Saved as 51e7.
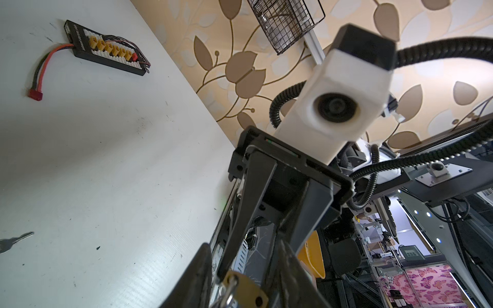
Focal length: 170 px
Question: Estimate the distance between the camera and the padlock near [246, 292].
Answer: I'd say 88mm.

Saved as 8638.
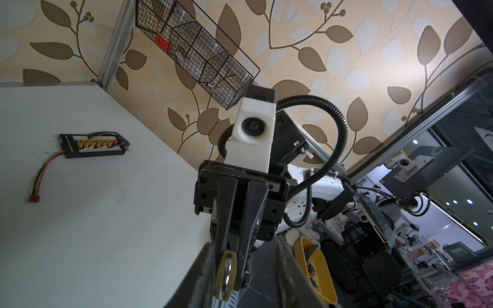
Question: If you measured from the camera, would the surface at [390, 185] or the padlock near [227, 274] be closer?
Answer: Pretty sure it's the padlock near [227, 274].

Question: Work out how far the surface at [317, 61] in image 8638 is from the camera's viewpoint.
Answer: The depth is 594mm.

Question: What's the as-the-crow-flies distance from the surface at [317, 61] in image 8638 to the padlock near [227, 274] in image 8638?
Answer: I get 665mm.

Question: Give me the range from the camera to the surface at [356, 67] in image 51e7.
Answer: 75mm or so.

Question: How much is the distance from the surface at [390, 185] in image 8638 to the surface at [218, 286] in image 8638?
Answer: Looks like 784mm.

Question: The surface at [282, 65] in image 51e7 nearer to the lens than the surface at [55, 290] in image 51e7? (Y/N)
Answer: N.

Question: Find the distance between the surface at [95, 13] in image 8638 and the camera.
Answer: Roughly 561mm.

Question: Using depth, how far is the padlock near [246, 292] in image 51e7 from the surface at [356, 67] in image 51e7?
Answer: Estimated: 113mm.

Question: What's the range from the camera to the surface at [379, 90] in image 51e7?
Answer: Looks like 75mm.

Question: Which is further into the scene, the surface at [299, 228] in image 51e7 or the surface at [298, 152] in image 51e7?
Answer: The surface at [298, 152] in image 51e7 sits farther back.

